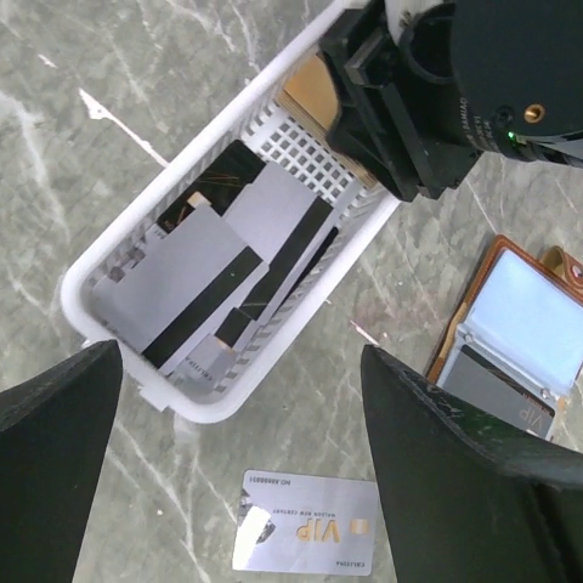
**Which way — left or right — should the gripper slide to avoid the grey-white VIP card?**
Left.

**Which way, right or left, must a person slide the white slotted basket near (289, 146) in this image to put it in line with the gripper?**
Left.

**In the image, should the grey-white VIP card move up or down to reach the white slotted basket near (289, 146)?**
Up.

